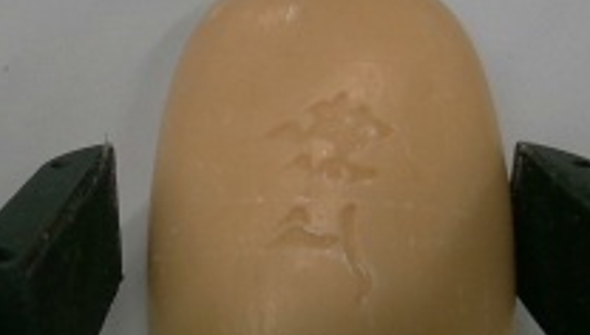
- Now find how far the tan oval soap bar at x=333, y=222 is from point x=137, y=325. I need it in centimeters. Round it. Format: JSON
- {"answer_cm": 5}
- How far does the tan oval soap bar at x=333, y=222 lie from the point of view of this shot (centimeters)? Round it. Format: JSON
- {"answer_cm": 8}
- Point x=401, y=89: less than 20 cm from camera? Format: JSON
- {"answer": true}
